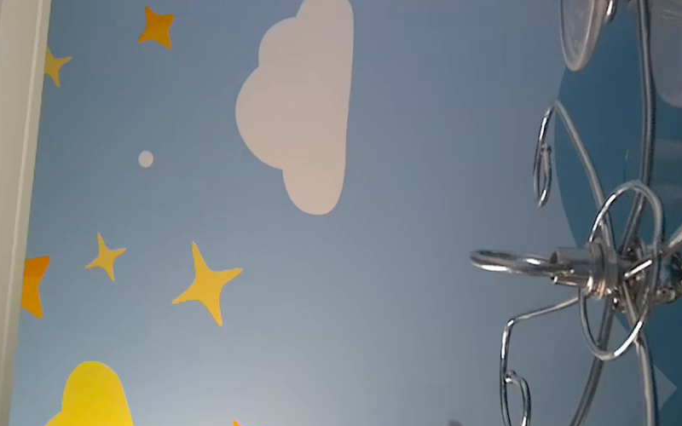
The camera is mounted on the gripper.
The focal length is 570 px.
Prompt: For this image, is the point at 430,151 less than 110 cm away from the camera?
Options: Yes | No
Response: Yes

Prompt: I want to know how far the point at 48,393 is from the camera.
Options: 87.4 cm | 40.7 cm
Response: 87.4 cm

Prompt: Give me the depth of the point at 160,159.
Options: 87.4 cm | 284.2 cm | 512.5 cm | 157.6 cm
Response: 87.4 cm

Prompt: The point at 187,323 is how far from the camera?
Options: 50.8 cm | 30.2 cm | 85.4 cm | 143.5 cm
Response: 85.4 cm

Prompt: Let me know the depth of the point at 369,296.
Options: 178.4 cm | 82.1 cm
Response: 82.1 cm

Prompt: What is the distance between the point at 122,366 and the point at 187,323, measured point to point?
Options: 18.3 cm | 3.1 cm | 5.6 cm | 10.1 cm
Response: 10.1 cm

